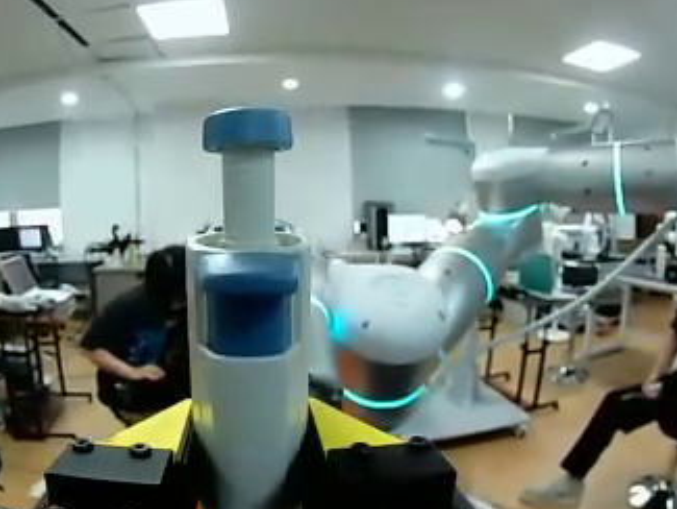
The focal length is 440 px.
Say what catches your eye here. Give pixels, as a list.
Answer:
- white pipette (248, 407)

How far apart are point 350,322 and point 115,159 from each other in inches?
212.38

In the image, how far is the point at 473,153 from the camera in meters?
2.44

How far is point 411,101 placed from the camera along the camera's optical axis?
5234 mm

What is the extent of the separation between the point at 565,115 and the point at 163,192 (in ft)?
19.10

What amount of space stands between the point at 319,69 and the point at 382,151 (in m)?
1.83

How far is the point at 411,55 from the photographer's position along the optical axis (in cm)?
381.2

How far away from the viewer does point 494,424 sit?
2190 millimetres

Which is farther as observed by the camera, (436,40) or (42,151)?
(42,151)

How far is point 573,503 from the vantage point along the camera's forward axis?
1.51m

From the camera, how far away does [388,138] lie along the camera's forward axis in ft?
18.36

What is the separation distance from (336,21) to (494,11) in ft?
4.01

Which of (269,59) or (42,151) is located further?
(42,151)

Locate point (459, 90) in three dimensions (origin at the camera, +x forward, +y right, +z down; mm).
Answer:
(4786, 1469, -1851)

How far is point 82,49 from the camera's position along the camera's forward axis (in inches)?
112.06

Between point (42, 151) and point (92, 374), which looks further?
point (42, 151)

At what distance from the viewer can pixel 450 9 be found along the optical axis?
2.82 meters

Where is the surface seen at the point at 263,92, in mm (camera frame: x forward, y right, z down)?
(4595, -779, -1777)
